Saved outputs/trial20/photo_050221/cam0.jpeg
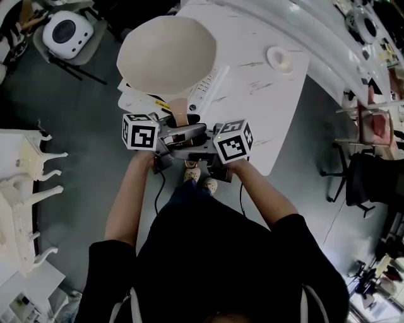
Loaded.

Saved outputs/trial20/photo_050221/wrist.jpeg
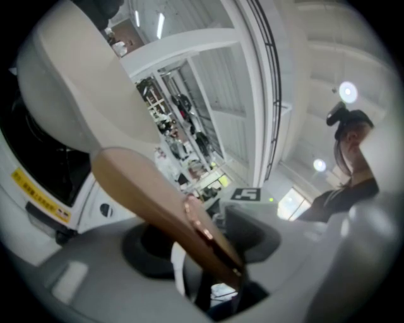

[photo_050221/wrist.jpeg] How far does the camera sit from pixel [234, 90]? roughly 1.78 metres
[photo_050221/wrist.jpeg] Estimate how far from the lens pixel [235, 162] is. roughly 4.40 metres
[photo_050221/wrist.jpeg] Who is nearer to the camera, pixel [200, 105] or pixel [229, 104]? pixel [200, 105]
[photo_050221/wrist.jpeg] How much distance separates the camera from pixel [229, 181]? roughly 5.41 metres
